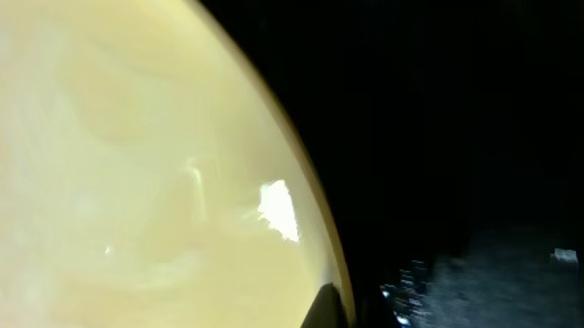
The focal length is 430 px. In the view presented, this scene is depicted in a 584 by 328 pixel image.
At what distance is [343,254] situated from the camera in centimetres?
9.3

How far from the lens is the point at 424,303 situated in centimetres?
9.8

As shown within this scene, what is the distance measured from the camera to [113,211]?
0.366 feet

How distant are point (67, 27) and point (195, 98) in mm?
34

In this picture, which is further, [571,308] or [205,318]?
[205,318]

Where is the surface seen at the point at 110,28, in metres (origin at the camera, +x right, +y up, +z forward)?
(-0.039, 0.029, 0.097)

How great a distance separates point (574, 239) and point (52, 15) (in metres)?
0.12

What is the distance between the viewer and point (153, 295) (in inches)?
4.54

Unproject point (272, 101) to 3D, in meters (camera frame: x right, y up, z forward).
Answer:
(-0.004, 0.013, 0.090)

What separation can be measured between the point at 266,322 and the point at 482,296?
5.2 centimetres

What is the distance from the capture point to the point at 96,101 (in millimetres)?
104

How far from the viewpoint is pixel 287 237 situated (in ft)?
0.32

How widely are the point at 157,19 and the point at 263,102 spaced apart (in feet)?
0.09

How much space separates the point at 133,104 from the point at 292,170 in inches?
1.55

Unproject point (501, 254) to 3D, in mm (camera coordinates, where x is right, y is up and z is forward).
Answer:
(44, -19, 87)

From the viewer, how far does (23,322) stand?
5.37 inches

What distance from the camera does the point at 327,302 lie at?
8.2 cm

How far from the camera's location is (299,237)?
0.317ft
